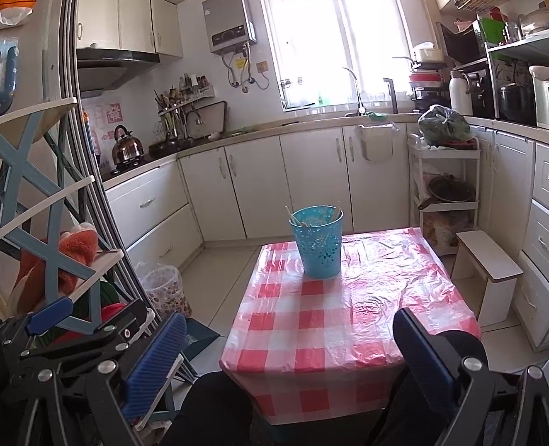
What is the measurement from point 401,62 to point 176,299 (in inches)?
87.16

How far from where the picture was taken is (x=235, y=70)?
5.928 feet

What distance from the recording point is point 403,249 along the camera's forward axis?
2.200ft

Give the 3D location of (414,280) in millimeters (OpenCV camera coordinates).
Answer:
(338, 135, 539)

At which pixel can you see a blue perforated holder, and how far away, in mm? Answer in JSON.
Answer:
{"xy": [320, 241], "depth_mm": 591}

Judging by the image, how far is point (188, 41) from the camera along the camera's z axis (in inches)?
69.73

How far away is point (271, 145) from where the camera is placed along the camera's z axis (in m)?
1.488

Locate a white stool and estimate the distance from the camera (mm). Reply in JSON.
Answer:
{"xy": [488, 270], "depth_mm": 682}

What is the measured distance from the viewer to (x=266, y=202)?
165.3 centimetres

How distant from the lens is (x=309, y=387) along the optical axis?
395 millimetres

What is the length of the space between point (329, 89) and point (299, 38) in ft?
1.695

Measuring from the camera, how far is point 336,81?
1.731 m

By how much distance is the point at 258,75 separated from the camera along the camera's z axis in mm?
1803

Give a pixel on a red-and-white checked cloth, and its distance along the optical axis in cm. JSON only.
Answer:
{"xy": [343, 329], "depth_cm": 46.5}

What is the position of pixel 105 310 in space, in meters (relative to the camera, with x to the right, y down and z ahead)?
(-0.335, 0.163, 0.398)

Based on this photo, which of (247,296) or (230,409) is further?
(247,296)

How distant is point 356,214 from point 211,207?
0.987 m

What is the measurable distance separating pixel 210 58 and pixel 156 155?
0.949 m

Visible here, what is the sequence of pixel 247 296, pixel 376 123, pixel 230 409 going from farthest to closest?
pixel 376 123 → pixel 247 296 → pixel 230 409

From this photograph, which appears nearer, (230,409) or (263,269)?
(230,409)
